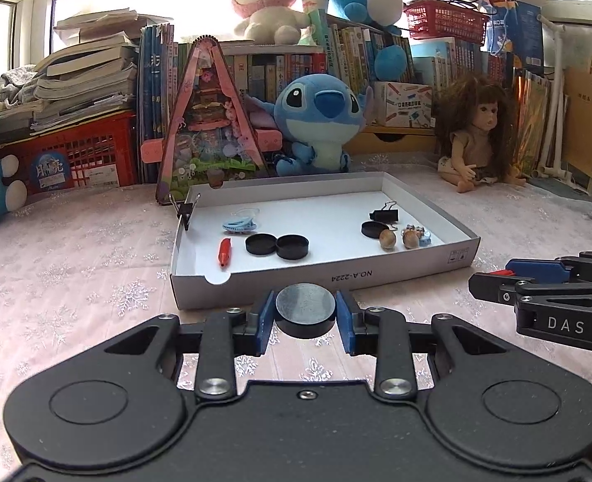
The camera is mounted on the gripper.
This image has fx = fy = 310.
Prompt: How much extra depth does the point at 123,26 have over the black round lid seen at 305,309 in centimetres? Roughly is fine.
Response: 27 cm

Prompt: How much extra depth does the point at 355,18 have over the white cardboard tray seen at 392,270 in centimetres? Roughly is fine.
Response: 25 cm

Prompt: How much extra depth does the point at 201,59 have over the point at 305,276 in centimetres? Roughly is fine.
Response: 12 cm

